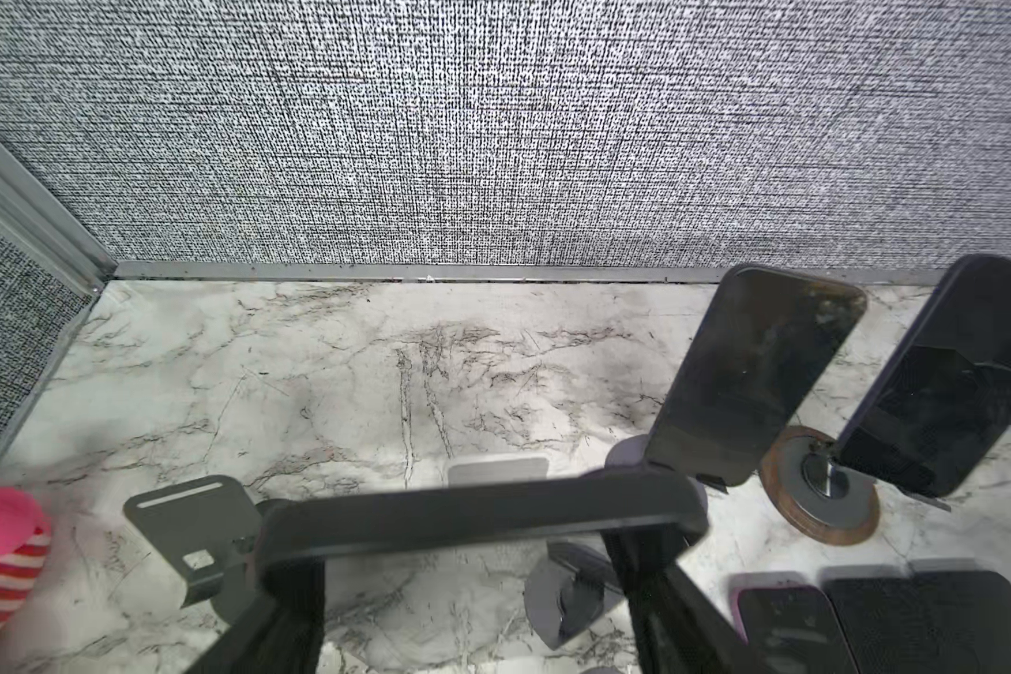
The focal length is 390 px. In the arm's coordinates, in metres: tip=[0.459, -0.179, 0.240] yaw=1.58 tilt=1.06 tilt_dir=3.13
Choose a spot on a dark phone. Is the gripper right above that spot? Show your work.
Dark phone: pixel (778, 324)
Spot straight below the gripper: (470, 560)
Gap right in the picture ≈ 0.177 m
Gap up in the picture ≈ 0.115 m
Picture right, in the arm's axes = (cos(yaw), sin(yaw)) = (cos(1.58), sin(1.58)) = (-0.009, 1.000)
Picture up, in the arm's axes = (-sin(yaw), cos(yaw)) = (-1.000, -0.009)
Move = gap right × picture right + gap up × picture up = 0.177 × (-0.009, 1.000) + 0.115 × (-1.000, -0.009) = (-0.117, 0.176) m
Target = tip + move = (0.459, -0.179) + (-0.117, 0.176) = (0.342, -0.003) m
Length of the move = √((-0.117)² + 0.176²) = 0.211 m
Lined up (within 0.02 m)? 0.211 ≥ 0.02, so no
